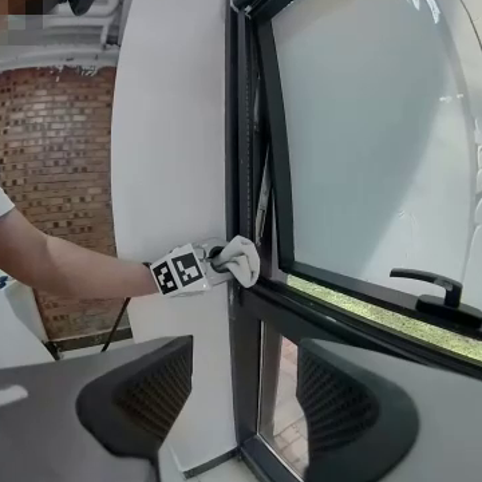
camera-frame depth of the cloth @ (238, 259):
15.7 in
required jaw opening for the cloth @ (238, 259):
3.4 in
